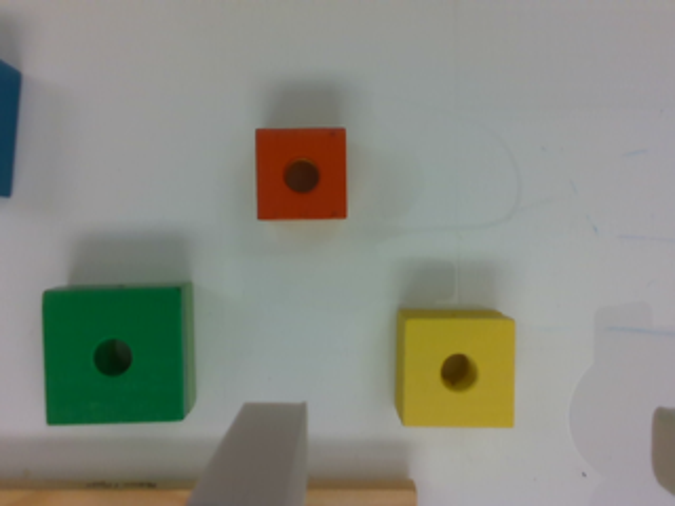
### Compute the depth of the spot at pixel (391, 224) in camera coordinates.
approx. 12.5 in

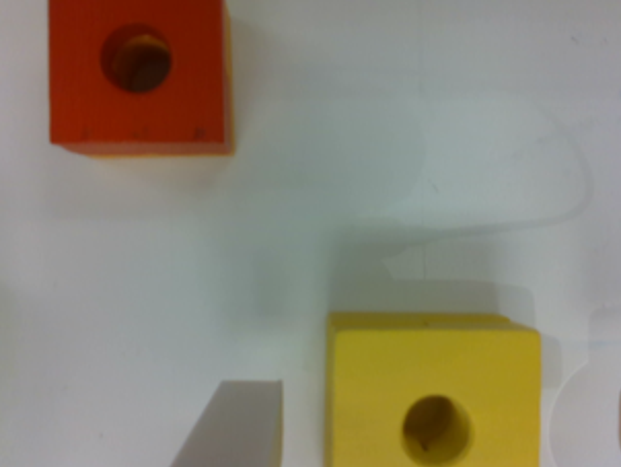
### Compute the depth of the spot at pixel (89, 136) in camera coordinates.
approx. 5.8 in

